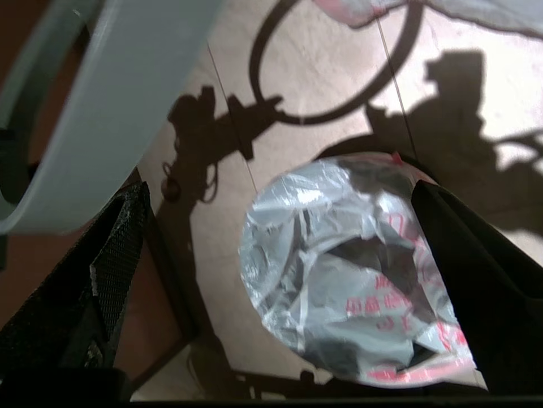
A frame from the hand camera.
Query: Is distance camera to the spot at [389, 212] smaller than 30 in? Answer yes or no.
Result: yes
Query: Guess how far the spot at [253, 36] is from the lens. (in inches)
Result: approx. 26.4 in
Query: How far does the camera sit from the spot at [283, 295] in inches?
Result: approx. 18.3 in
Query: Under 20 in from the camera, the spot at [47, 127]? Answer yes or no.
Result: no
